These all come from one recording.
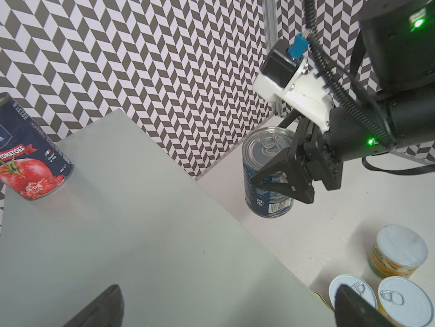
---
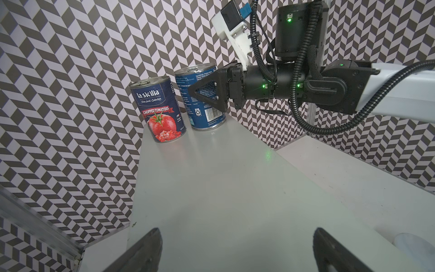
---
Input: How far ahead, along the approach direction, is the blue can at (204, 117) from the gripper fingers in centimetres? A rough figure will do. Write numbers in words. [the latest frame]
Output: twenty-five centimetres
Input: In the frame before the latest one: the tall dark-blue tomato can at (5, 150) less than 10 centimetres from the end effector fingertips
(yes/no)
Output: no
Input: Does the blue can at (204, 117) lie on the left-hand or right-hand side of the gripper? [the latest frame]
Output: left
